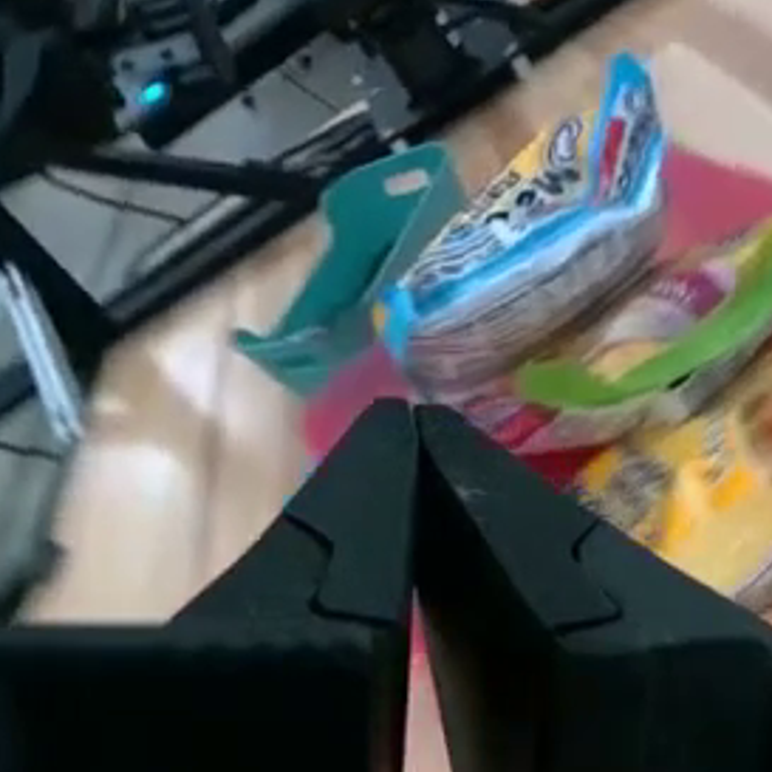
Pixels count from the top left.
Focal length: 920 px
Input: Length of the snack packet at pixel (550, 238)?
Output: 11.3 cm
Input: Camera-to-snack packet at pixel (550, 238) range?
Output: 29.2 cm
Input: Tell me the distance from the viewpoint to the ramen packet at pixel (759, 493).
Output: 20.6 cm
